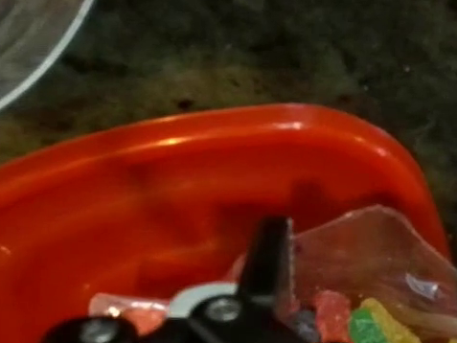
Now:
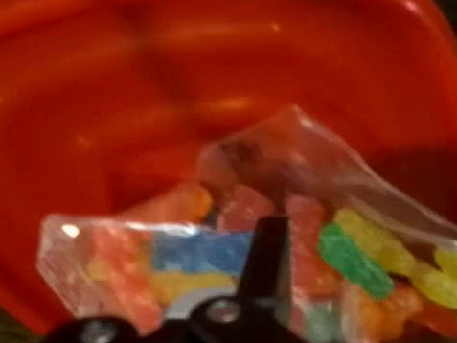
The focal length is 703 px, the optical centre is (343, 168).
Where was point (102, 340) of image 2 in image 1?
on the gripper
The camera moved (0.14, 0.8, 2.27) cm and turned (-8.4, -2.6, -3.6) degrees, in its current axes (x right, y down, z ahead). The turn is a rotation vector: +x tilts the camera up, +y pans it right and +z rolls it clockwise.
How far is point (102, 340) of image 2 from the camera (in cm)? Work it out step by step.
Same point in image 1: it moves with the camera, so can't triangulate
Estimated depth ≈ 10.5 cm
